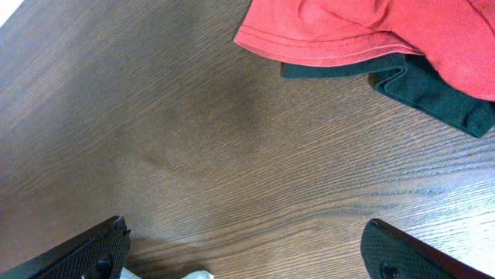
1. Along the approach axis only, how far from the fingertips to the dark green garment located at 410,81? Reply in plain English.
Depth-wise, along the approach, the dark green garment located at 410,81 lies in front of the fingers by 11.7 cm.
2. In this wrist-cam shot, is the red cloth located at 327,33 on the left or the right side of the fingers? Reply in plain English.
To center on the red cloth located at 327,33, the arm must translate right.
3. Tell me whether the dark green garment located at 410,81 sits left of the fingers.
No
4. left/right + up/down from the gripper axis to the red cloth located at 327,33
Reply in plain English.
The in-plane displacement from the gripper axis to the red cloth located at 327,33 amounts to 6.7 cm right and 6.4 cm up.
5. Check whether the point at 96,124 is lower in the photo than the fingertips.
No.
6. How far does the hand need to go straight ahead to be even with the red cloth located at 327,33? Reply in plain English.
Measured along the approach axis, the fingertips are short of the red cloth located at 327,33 by 15.2 cm.
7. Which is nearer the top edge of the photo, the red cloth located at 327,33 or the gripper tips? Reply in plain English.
The red cloth located at 327,33 is closer to the top edge than the gripper tips.
